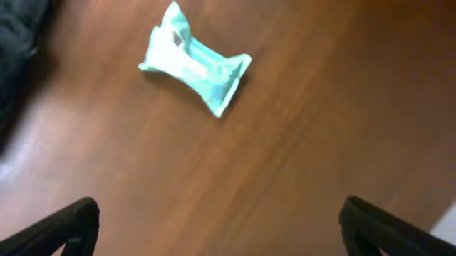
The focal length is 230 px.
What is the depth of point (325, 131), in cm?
36.2
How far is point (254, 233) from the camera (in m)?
0.393
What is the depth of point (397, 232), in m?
0.064
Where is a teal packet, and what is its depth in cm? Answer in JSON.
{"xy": [179, 57], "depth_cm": 24.9}
